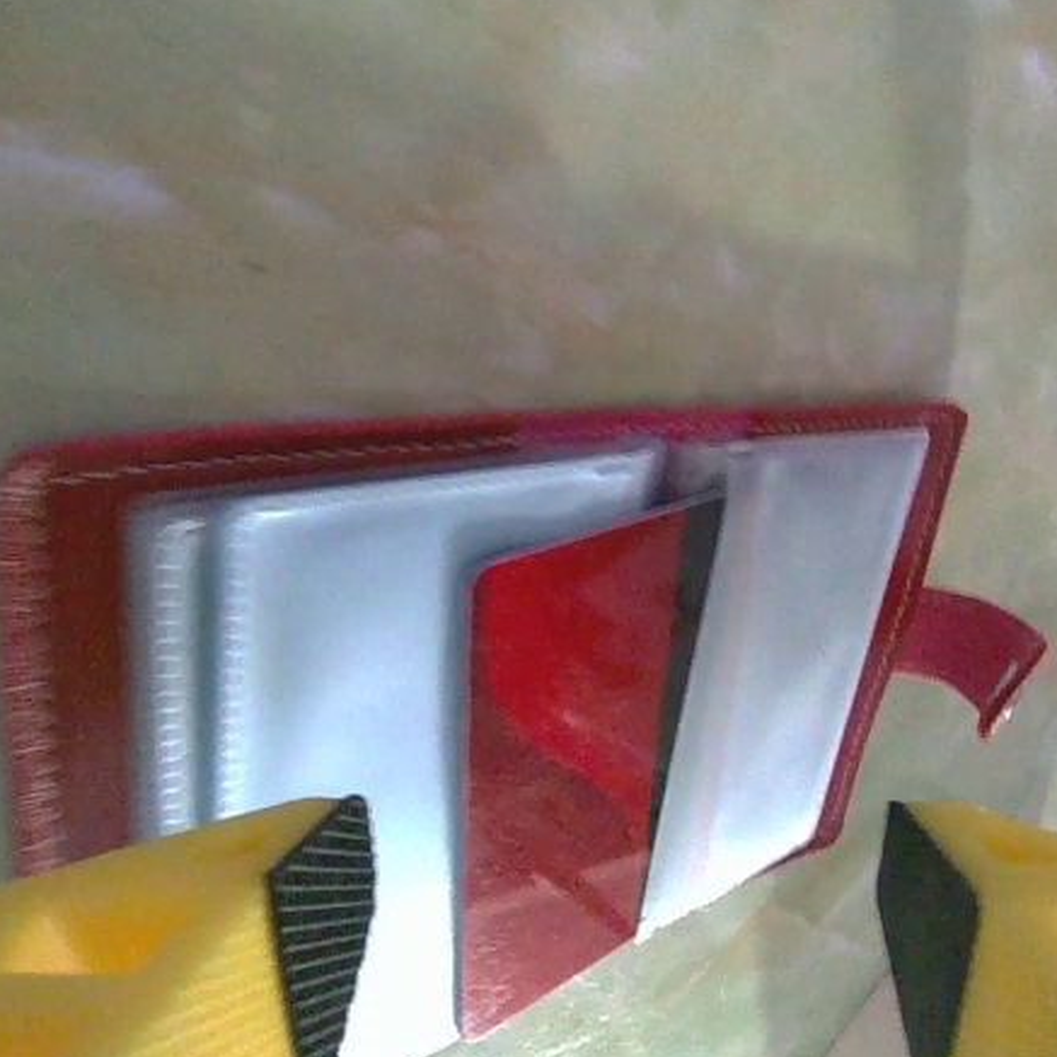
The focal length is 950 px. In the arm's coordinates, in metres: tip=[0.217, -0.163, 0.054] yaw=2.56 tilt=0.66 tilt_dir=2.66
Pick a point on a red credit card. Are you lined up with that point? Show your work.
Red credit card: pixel (564, 736)
Spot straight below the gripper: (461, 635)
Error right in the image ≈ 0.016 m
Error up in the image ≈ -0.024 m
Image right, in the arm's axes = (cos(yaw), sin(yaw)) = (cos(2.56), sin(2.56)) = (-0.836, 0.549)
Image up, in the arm's axes = (-sin(yaw), cos(yaw)) = (-0.549, -0.836)
Move = error right × image right + error up × image up = 0.016 × (-0.836, 0.549) + (-0.024) × (-0.549, -0.836) = (0.000, 0.029) m
Goal = tip + move = (0.217, -0.163) + (0.000, 0.029) = (0.217, -0.134) m
Distance to move = √(0.000² + 0.029²) = 0.029 m
Lined up (within 0.02 m)? 0.029 ≥ 0.02, so no
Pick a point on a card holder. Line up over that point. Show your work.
Card holder: pixel (68, 637)
Spot straight below the gripper: (461, 635)
Error right in the image ≈ -0.041 m
Error up in the image ≈ 0.014 m
Image right, in the arm's axes = (cos(yaw), sin(yaw)) = (cos(2.56), sin(2.56)) = (-0.836, 0.549)
Image up, in the arm's axes = (-sin(yaw), cos(yaw)) = (-0.549, -0.836)
Move = error right × image right + error up × image up = -0.041 × (-0.836, 0.549) + 0.014 × (-0.549, -0.836) = (0.027, -0.034) m
Goal = tip + move = (0.217, -0.163) + (0.027, -0.034) = (0.244, -0.197) m
Distance to move = √(0.027² + (-0.034)²) = 0.043 m
Lined up to begin with (within 0.02 m)? 0.043 ≥ 0.02, so no
